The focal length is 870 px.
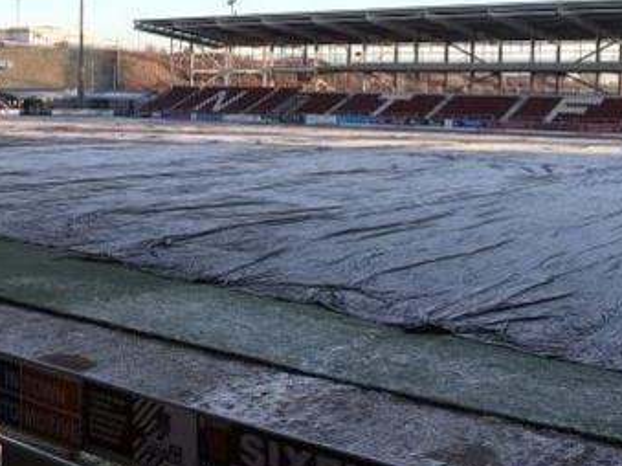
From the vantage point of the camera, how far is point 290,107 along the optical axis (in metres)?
72.5

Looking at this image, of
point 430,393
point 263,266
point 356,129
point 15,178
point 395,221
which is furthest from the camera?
point 356,129

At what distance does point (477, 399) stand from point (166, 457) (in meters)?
3.68

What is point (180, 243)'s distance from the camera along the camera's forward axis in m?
15.9

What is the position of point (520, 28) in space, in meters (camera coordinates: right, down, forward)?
(15.91, -15.50, 63.18)

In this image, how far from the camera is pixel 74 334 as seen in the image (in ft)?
34.6

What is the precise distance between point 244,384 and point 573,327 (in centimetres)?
412

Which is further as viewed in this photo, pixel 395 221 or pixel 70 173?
pixel 70 173

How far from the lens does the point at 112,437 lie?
18.7 ft

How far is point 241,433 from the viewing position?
4951 mm

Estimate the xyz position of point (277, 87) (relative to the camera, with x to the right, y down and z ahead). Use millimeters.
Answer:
(-2768, -13474, 79811)

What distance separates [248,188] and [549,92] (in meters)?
50.4

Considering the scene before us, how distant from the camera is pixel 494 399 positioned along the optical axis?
26.8 feet

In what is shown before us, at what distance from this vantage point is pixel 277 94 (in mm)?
74989

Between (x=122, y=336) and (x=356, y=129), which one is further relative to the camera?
(x=356, y=129)

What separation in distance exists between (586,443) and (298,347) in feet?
12.1

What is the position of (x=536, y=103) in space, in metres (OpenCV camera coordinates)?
(17.07, -9.72, 63.14)

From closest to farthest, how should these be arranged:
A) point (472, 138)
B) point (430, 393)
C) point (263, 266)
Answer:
point (430, 393) < point (263, 266) < point (472, 138)

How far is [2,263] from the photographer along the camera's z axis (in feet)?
47.7

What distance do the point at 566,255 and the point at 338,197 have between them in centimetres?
811

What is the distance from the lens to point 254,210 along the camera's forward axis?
1944 centimetres

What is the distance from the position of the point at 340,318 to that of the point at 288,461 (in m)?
6.37
